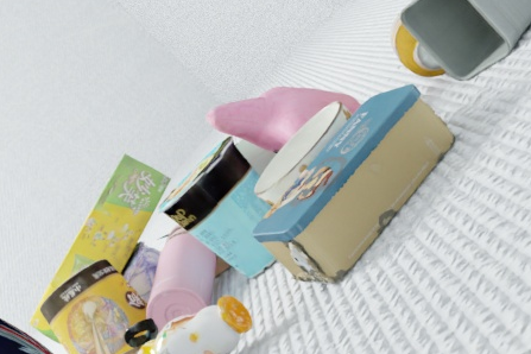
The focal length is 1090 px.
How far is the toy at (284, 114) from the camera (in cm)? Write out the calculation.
Opposite edges: (229, 135), (351, 96)
Actual size across the line of sight ≈ 13.3 cm
Apparent size = √((351 - 229)² + (135 - 96)²) = 128 px
Distance from the camera = focal length · actual size / apparent size = 1090 · 13.3 / 128 = 113.3 cm
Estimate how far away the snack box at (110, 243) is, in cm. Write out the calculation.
Opposite edges: (149, 166), (50, 339)
Actual size across the line of sight ≈ 25.0 cm
Apparent size = √((149 - 50)² + (339 - 166)²) = 199 px
Distance from the camera = focal length · actual size / apparent size = 1090 · 25.0 / 199 = 136.9 cm
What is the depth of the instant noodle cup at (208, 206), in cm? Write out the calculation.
Opposite edges: (172, 186), (274, 262)
Actual size across the line of sight ≈ 13.1 cm
Apparent size = √((274 - 172)² + (262 - 186)²) = 127 px
Distance from the camera = focal length · actual size / apparent size = 1090 · 13.1 / 127 = 112.4 cm
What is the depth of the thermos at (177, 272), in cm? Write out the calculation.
Opposite edges: (185, 230), (159, 328)
Actual size across the line of sight ≈ 11.1 cm
Apparent size = √((185 - 159)² + (328 - 230)²) = 101 px
Distance from the camera = focal length · actual size / apparent size = 1090 · 11.1 / 101 = 119.8 cm
